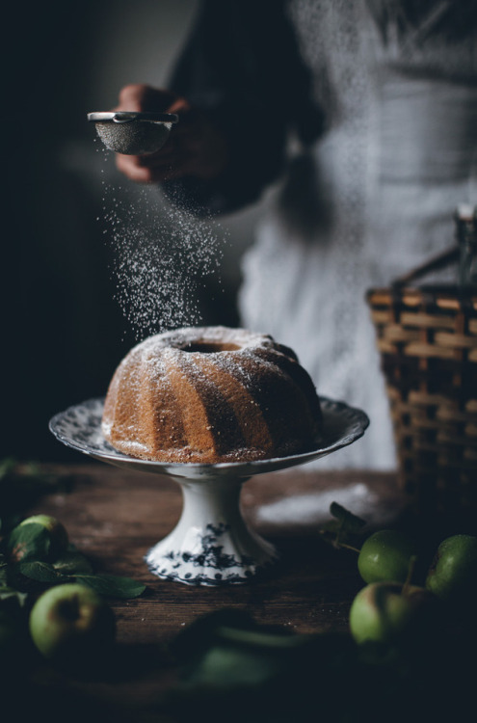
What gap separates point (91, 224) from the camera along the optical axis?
1.94 m

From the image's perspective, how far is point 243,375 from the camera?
86cm

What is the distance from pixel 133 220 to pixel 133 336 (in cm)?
17

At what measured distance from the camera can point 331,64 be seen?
139 centimetres

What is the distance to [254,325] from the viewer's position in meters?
1.55

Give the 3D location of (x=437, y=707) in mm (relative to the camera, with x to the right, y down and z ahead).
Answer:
(184, 319, 607)

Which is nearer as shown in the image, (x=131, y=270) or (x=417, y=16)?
(x=131, y=270)

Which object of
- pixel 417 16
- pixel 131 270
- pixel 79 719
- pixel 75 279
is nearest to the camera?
pixel 79 719

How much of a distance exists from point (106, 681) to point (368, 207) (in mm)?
1091

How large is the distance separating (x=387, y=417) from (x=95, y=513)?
68 cm

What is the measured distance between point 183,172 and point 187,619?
1.97 feet

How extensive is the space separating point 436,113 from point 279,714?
1.17 metres

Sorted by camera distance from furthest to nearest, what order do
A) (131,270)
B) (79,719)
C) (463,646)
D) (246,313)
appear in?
(246,313), (131,270), (463,646), (79,719)

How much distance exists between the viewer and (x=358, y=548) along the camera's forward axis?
0.95m

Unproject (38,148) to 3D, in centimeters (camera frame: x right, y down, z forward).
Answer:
(-57, -60, 187)

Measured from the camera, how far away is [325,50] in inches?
54.7

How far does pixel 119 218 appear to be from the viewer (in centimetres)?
89

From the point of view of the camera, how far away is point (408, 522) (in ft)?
3.60

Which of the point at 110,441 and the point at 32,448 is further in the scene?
the point at 32,448

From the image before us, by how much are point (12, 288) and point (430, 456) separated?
1.31 meters

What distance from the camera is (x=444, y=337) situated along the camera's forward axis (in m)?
1.01

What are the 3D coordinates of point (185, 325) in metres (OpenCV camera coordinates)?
(-0.08, -0.05, 0.98)

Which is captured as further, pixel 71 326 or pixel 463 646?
pixel 71 326
